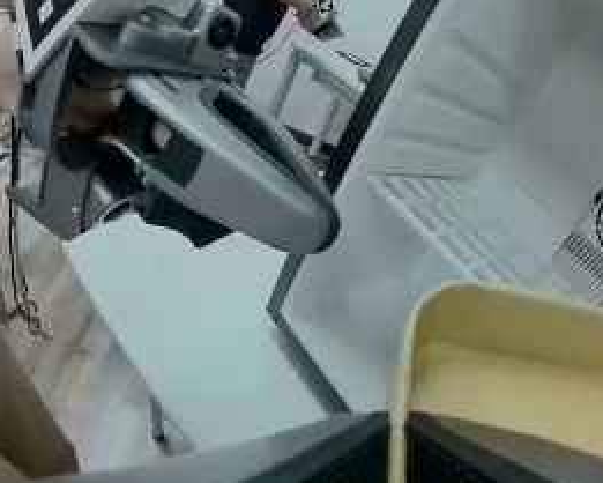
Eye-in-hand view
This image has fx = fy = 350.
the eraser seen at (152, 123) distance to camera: No eraser in view
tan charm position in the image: Tan charm not found
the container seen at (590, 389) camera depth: 0.121 meters
